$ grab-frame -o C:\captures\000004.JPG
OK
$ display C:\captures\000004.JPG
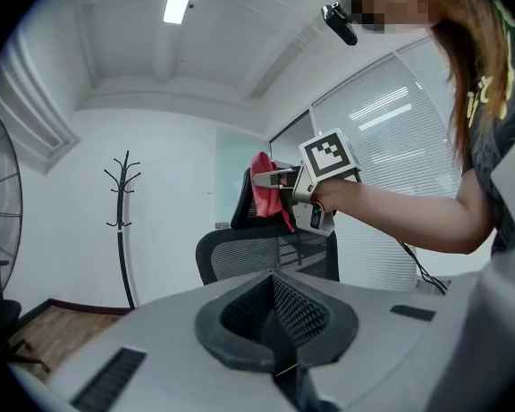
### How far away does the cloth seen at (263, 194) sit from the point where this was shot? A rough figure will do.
I'd say 266 millimeters.

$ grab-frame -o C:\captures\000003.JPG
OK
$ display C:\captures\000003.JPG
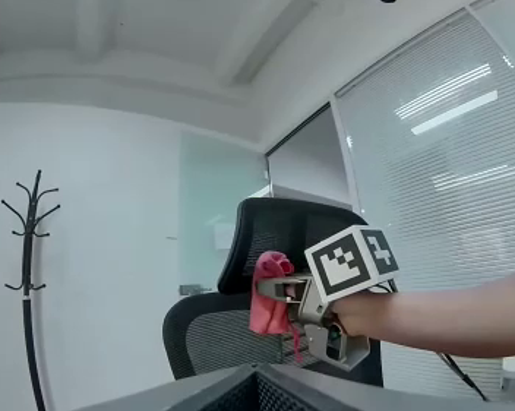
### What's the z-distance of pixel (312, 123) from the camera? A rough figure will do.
Looks like 1876 millimeters.

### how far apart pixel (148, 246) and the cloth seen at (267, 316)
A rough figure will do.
I'd say 1479 millimeters.

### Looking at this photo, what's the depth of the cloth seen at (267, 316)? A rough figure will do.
Somewhere near 292 millimeters.

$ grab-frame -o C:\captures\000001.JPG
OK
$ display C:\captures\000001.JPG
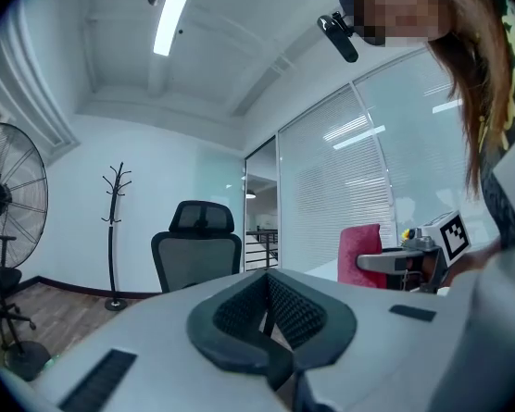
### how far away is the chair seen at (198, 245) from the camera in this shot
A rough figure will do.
Maybe 730 millimeters.

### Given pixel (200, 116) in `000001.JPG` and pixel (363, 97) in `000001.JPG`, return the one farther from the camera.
Pixel (200, 116) in `000001.JPG` is the more distant one.

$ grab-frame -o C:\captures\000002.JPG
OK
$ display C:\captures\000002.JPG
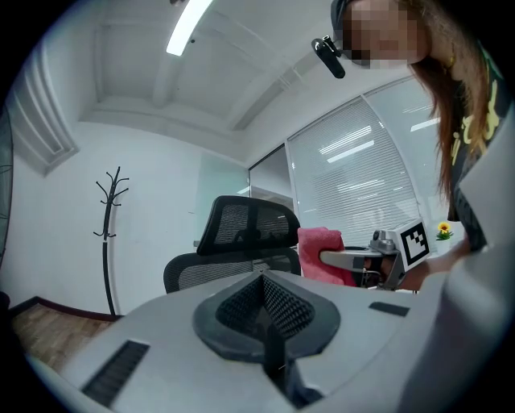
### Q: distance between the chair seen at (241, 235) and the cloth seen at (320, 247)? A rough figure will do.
Around 229 millimeters.

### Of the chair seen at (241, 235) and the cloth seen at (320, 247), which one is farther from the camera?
The chair.

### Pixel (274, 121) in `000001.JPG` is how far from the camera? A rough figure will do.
I'd estimate 1848 millimeters.

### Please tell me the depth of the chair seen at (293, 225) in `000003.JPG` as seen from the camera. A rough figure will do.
I'd say 420 millimeters.

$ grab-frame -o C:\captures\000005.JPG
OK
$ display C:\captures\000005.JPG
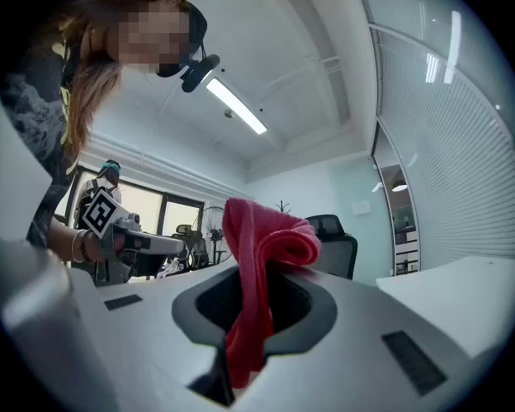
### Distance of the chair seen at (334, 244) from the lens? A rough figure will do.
836 millimeters.

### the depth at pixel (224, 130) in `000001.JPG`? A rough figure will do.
Roughly 2487 millimeters.

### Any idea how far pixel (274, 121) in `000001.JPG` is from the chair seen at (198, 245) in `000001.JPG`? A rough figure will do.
Just about 1935 millimeters.

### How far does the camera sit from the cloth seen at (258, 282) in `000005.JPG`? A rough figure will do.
Around 89 millimeters.

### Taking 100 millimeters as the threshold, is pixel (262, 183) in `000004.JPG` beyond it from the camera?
yep

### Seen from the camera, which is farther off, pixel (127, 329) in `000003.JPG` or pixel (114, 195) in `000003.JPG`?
Pixel (114, 195) in `000003.JPG` is further away.

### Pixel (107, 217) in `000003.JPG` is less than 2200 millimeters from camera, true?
yep

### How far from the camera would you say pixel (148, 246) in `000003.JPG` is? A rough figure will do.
1512 millimeters or so.

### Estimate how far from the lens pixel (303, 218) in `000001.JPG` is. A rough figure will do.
Pixel (303, 218) in `000001.JPG` sits about 1387 millimeters away.

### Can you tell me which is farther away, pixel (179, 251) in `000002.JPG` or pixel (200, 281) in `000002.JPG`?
Pixel (179, 251) in `000002.JPG` sits farther back.

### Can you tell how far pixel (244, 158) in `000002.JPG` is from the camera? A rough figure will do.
Around 2368 millimeters.

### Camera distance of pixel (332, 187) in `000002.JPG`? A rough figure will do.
Looks like 1097 millimeters.

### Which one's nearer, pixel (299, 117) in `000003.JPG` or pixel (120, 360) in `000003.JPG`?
Pixel (120, 360) in `000003.JPG`, it seems.

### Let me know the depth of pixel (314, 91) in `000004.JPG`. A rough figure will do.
It's about 1271 millimeters away.

